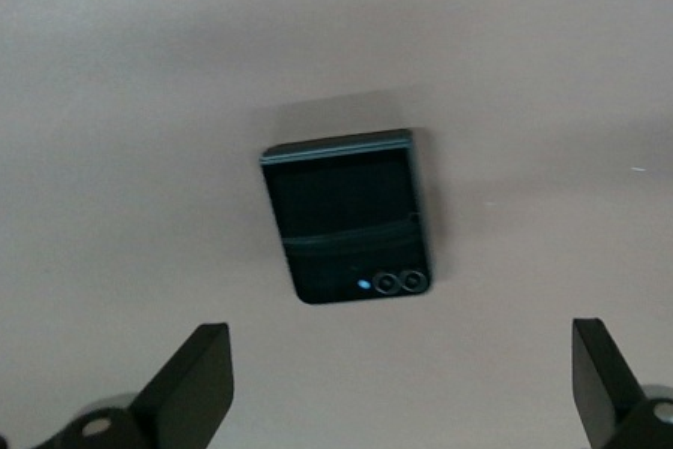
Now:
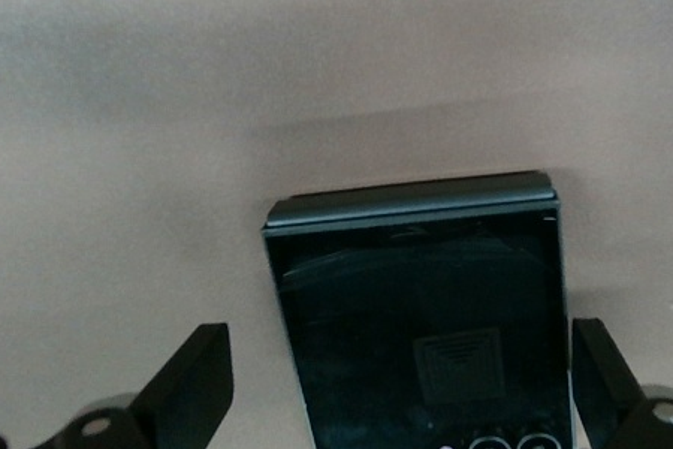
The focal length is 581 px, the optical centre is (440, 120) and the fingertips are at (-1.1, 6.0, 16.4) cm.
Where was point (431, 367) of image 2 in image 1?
[353, 235]
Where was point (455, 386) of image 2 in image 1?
[366, 245]
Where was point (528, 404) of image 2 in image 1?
[406, 254]
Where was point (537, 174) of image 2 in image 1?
[405, 130]
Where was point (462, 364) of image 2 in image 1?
[369, 233]
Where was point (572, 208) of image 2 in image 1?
[425, 147]
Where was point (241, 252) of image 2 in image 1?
[249, 174]
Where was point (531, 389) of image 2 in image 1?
[407, 246]
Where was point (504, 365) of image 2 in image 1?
[391, 232]
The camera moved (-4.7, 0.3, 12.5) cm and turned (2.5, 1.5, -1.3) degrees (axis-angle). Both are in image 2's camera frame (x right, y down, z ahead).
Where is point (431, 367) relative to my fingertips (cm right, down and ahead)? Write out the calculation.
Match in image 1: (353, 235)
Lens distortion: small
Corrected for the turn = (353, 235) rotated by (-2.5, -1.5, 1.3) degrees = (334, 260)
Disparity in y = 260 - 367 = -107 px
Pixels from centre = 260 - 120 = 140 px
Depth = (focal length × move down - pixels from centre × move ahead) / disparity = (581 × 0.3 - 140 × 12.5) / (-107) = (174.3 - 1750) / (-107) = -1575.7 / (-107) = 14.7 cm
Right of the camera = (x - centre x) × depth / focal length = (431 - 440) × 14.7 / 581 = -0.2 cm
Down from the camera = (y - centre y) × depth / focal length = (367 - 120) × 14.7 / 581 = 6.2 cm
Offset = (right, down, depth) - fingertips = (-0.2, 6.2, 14.7) - (-1.1, 6.0, 16.4) = (0.9, 0.2, -1.7) cm
Is that point where the fingertips would close? yes
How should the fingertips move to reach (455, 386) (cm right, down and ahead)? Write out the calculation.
Match in image 1: (366, 245)
Lens distortion: small
Corrected for the turn = (366, 245) rotated by (-2.5, -1.5, 1.3) degrees = (346, 270)
Disparity in y = 270 - 386 = -116 px
Pixels from centre = 270 - 120 = 150 px
Depth = (focal length × move down - pixels from centre × move ahead) / disparity = (581 × 0.3 - 150 × 12.5) / (-116) = (174.3 - 1875) / (-116) = -1700.7 / (-116) = 14.7 cm
Right of the camera = (x - centre x) × depth / focal length = (455 - 440) × 14.7 / 581 = 0.4 cm
Down from the camera = (y - centre y) × depth / focal length = (386 - 120) × 14.7 / 581 = 6.7 cm
Offset = (right, down, depth) - fingertips = (0.4, 6.7, 14.7) - (-1.1, 6.0, 16.4) = (1.5, 0.7, -1.7) cm
Is that point where the fingertips would close? yes
